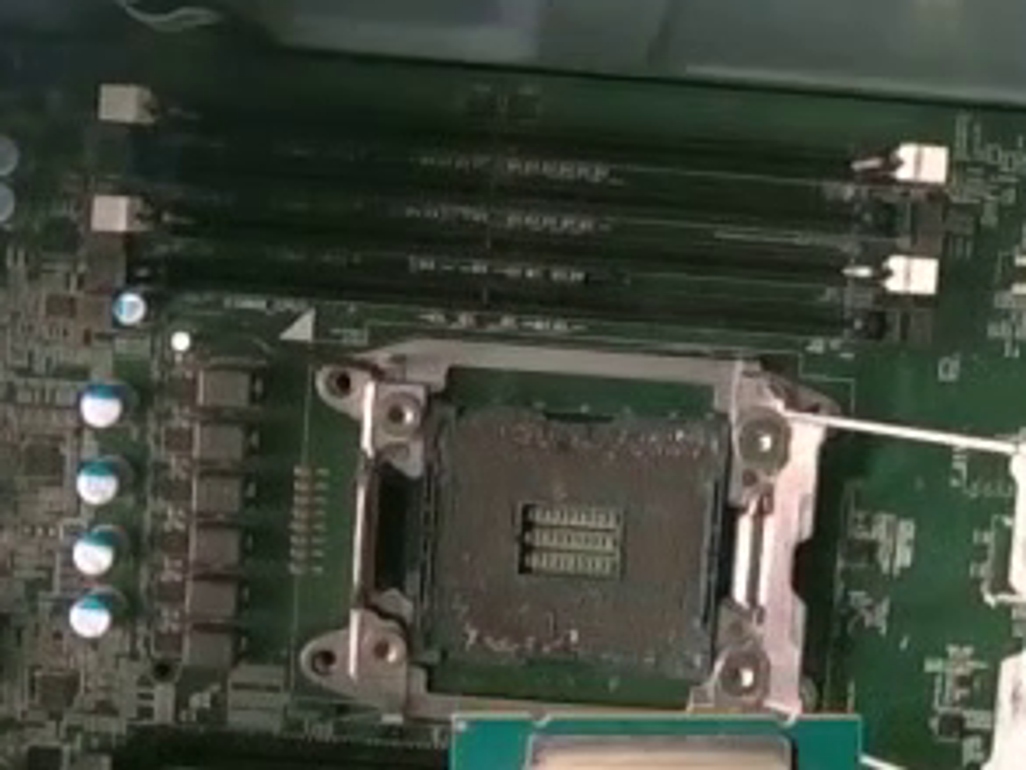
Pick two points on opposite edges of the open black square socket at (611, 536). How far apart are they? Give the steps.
Real size ≈ 8.5 cm
Opposite edges: (358, 524), (795, 546)
Size in the image = √((795 - 358)² + (546 - 524)²) = 438 px
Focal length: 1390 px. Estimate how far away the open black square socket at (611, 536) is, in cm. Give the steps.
Distance from the camera = focal length · real size / size in the image = 1390 · 8.5 / 438 = 27.0 cm
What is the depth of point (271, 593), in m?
0.278
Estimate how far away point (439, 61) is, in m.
0.272
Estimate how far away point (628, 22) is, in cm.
22.5
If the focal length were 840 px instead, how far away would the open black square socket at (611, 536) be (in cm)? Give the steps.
Distance from the camera = focal length · real size / size in the image = 840 · 8.5 / 438 = 16.3 cm
